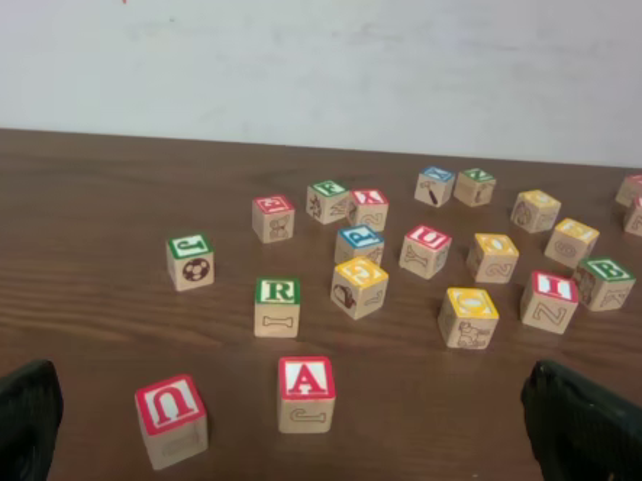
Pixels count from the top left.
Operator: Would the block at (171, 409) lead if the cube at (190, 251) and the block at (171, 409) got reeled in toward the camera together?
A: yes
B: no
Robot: A: yes
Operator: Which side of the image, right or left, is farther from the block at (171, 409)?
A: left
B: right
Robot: B: right
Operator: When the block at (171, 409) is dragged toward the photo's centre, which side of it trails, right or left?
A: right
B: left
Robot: B: left
